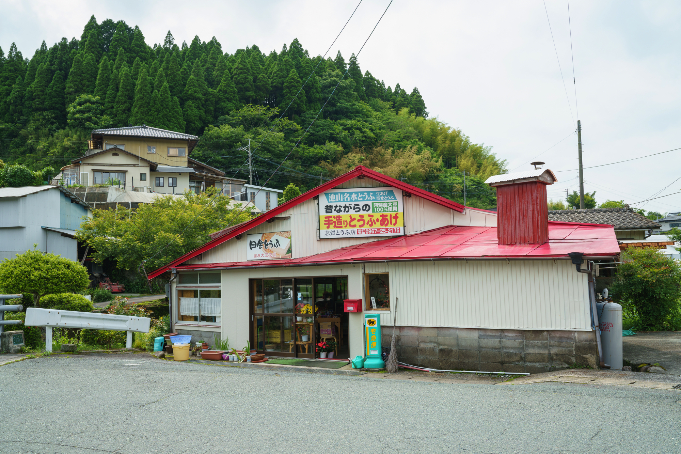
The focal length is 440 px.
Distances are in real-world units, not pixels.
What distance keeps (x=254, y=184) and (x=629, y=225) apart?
3749 centimetres

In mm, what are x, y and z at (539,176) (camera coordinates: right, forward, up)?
(4558, 10141, 1154)

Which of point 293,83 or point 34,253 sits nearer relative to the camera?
point 34,253

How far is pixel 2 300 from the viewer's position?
9594 millimetres

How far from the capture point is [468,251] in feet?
31.9

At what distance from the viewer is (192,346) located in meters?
13.3

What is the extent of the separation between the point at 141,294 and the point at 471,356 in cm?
2391

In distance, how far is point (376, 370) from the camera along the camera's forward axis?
10062 mm

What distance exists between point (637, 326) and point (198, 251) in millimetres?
13987

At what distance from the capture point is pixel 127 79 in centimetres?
5209

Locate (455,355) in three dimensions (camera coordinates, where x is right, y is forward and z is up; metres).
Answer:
(2.51, 9.69, -2.82)

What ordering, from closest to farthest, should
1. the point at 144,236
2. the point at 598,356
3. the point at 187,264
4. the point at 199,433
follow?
the point at 199,433 < the point at 598,356 < the point at 187,264 < the point at 144,236

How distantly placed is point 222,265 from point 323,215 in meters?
3.44

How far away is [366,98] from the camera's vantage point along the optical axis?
61844 millimetres

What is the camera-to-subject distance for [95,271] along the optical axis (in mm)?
29891

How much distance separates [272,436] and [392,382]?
3774 millimetres

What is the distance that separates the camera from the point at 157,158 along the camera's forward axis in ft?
145

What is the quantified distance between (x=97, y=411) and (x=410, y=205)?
8572 mm

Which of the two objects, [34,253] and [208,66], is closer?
[34,253]

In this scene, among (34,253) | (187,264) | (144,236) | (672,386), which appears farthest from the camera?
(144,236)

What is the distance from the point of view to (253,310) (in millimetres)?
12680

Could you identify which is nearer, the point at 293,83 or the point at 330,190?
the point at 330,190

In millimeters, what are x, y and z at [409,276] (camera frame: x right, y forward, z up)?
(1614, 10367, -1156)
